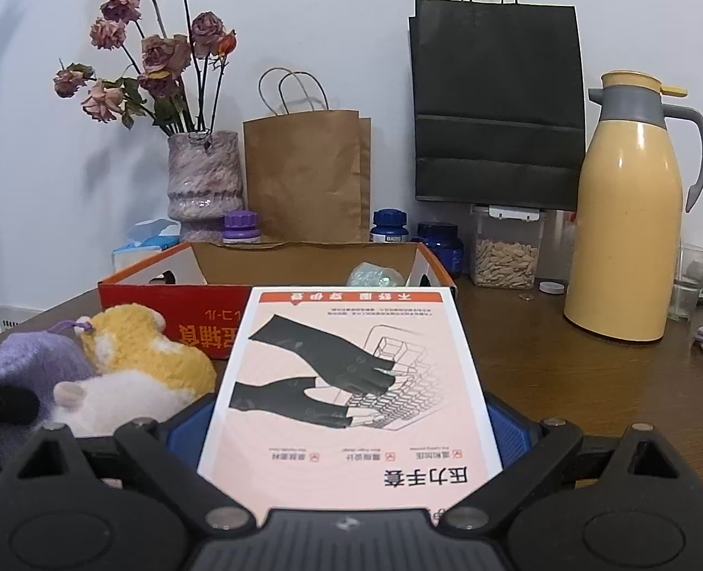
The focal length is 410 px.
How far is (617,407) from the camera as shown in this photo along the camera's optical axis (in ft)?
0.87

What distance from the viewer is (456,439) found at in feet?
0.36

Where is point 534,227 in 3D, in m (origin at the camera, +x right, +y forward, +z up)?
(0.271, 0.559, 0.088)

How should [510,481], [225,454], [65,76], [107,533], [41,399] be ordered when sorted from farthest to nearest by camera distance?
[65,76] → [41,399] → [225,454] → [510,481] → [107,533]

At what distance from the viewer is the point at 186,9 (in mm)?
626

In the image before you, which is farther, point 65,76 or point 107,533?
point 65,76

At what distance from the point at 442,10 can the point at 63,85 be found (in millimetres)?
662

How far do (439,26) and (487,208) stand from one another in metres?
0.29

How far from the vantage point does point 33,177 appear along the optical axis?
31.80 inches

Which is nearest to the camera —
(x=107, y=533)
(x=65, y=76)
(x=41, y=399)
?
(x=107, y=533)

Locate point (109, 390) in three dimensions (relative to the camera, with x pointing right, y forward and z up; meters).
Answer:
(-0.126, 0.181, -0.053)

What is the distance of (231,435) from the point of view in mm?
113

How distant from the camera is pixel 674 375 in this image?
0.30 m

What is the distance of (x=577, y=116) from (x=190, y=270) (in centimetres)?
59.2

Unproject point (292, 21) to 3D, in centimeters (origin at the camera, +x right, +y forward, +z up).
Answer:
(-10.6, 62.8, 48.4)

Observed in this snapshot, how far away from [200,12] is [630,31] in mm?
832

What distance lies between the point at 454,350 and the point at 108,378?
179mm

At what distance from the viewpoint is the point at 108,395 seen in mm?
177

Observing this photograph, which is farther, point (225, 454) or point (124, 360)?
point (124, 360)

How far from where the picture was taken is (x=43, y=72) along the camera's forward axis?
726 millimetres

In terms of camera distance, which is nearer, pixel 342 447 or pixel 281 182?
pixel 342 447

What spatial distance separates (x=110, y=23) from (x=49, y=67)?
17.17 inches

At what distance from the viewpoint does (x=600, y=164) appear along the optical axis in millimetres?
384
